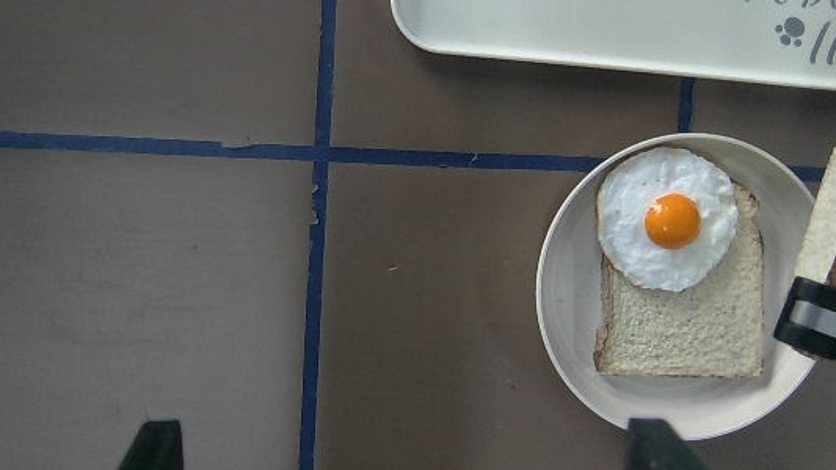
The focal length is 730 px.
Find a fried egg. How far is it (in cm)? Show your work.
Pixel: (667, 210)
Opposite edges: (666, 148), (666, 290)
Size in pixels = 290 - 148 = 142 px
Actual size ≈ 9.0 cm
Depth = focal length * actual size / size in pixels = 730 * 9.0 / 142 = 46.3 cm
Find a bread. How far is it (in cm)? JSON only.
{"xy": [701, 331], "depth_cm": 47.1}
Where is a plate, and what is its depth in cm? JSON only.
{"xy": [705, 406], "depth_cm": 48.0}
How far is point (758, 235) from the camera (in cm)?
47.8
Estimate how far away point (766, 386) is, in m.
0.475
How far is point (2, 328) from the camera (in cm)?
46.9
